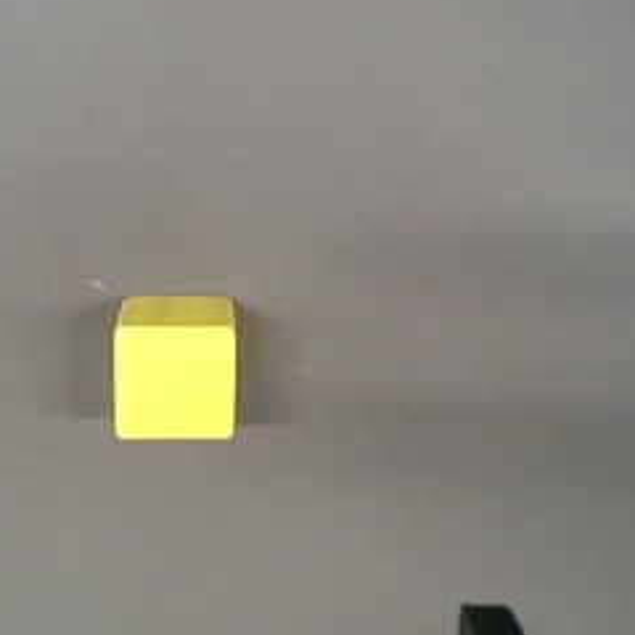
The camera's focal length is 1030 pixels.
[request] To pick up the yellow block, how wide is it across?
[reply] 4.9 cm
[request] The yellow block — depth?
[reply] 41.9 cm
